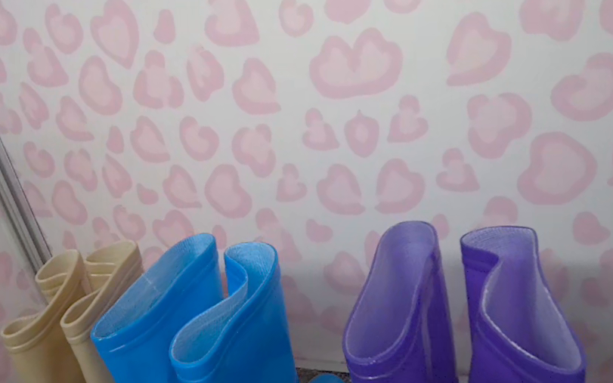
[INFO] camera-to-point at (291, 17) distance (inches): 23
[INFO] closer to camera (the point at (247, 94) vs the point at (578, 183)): point at (578, 183)
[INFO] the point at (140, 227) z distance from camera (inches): 30
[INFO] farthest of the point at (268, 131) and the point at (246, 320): point at (268, 131)
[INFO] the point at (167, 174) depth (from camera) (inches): 28
